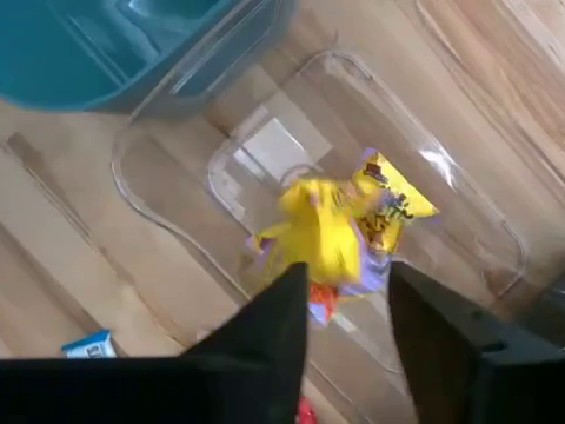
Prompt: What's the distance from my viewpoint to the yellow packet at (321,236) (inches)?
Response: 9.5in

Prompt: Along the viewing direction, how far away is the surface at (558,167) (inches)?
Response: 10.7in

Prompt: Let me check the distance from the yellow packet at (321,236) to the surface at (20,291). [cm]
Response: 23.7cm

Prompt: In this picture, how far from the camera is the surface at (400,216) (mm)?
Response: 244mm

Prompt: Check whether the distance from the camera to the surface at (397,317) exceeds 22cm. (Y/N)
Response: N

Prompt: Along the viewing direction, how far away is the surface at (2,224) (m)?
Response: 0.305m

